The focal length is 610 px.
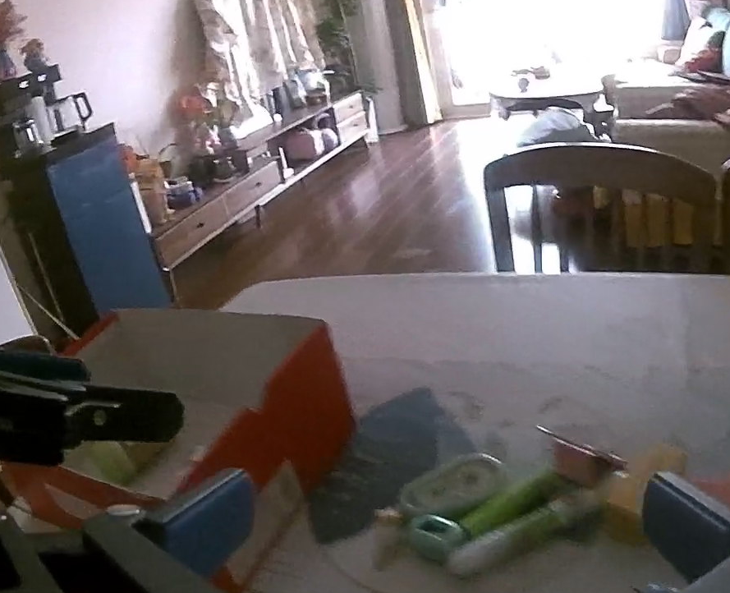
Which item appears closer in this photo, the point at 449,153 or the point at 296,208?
the point at 296,208

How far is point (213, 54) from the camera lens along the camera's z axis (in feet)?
11.071

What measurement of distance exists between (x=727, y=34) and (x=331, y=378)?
10.965 feet

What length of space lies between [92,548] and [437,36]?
532.9cm

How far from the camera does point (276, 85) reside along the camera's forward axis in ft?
12.953

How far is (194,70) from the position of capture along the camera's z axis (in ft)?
11.056

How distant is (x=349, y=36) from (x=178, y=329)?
14.822ft

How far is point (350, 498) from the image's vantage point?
0.463 m

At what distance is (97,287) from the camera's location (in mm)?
2381

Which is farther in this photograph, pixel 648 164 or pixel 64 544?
pixel 648 164

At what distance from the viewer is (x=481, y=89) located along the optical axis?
16.250ft

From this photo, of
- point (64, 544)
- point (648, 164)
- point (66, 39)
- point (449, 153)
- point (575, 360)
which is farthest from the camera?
point (449, 153)

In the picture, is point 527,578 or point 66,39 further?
point 66,39

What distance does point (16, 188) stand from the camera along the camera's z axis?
2.249 m

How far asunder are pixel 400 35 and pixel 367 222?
2.282 metres

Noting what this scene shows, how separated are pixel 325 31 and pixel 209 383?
170.31 inches

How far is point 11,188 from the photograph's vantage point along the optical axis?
2.269m

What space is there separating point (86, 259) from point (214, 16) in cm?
180.3

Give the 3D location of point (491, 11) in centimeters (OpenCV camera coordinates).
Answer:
(96.9, -236.3, 460.0)

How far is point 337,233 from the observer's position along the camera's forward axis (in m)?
3.260

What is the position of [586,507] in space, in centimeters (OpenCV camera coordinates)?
(14.8, 14.3, 37.9)

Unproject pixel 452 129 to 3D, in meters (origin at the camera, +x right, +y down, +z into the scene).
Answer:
(0.691, -1.373, 4.861)

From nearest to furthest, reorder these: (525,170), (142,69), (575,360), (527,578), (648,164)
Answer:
(527,578), (575,360), (648,164), (525,170), (142,69)
